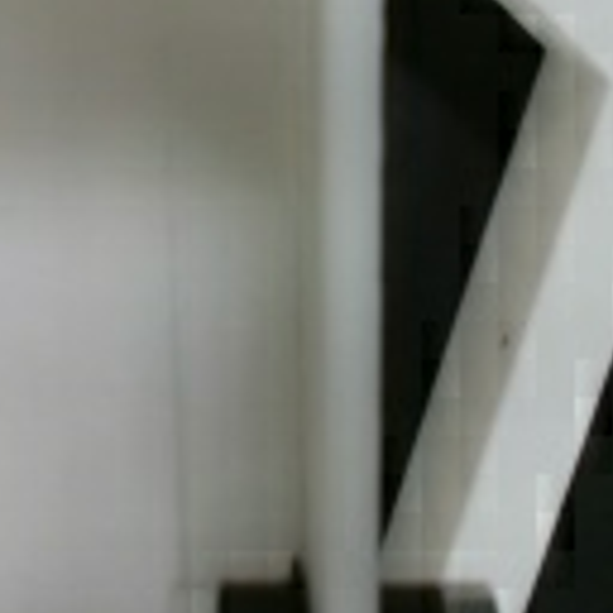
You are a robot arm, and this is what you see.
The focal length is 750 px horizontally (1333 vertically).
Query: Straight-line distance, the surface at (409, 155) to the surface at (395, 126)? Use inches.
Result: 0.2in.
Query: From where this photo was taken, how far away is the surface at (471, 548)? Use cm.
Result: 17.6cm.
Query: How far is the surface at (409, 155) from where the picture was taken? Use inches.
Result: 7.2in.
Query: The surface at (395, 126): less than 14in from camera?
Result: Yes.
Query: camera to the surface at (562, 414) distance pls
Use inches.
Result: 6.8in.
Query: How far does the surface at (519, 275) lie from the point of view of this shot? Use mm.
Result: 176mm.
